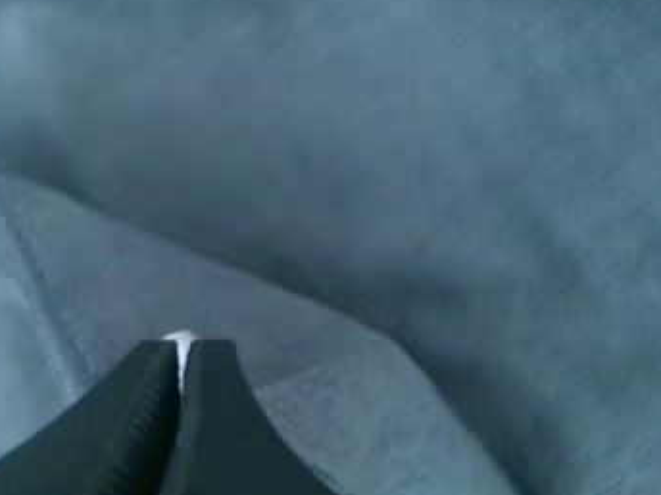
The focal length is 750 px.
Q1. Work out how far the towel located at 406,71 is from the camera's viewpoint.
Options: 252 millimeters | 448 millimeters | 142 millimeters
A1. 252 millimeters

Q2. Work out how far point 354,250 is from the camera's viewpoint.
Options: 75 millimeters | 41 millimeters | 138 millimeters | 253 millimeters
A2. 253 millimeters

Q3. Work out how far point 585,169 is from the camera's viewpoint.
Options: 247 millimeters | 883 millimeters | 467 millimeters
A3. 247 millimeters

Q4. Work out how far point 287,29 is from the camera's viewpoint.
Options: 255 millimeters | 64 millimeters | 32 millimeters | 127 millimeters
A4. 255 millimeters

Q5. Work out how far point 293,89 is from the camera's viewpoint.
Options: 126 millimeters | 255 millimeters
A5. 255 millimeters

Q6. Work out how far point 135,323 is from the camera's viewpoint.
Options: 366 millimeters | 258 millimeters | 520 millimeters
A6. 258 millimeters

